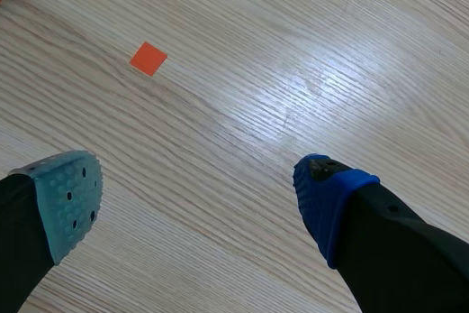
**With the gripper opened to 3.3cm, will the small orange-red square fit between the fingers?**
Yes

